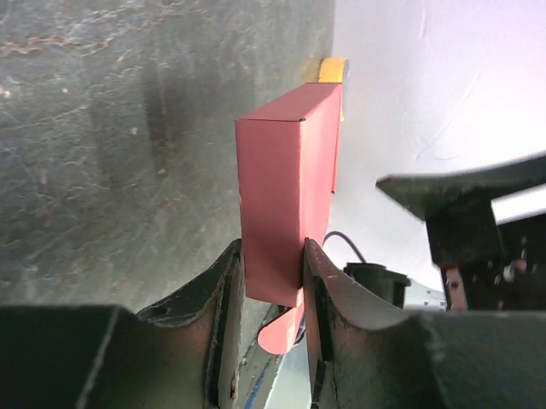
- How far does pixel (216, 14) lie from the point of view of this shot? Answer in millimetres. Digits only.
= 192
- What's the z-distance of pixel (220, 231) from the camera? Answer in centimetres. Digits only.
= 23.1
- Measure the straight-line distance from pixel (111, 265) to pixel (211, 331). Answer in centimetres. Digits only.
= 8.1
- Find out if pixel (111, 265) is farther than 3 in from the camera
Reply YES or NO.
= YES
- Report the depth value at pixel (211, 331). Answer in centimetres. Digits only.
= 7.1
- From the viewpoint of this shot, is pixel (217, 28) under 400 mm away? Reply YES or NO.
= YES
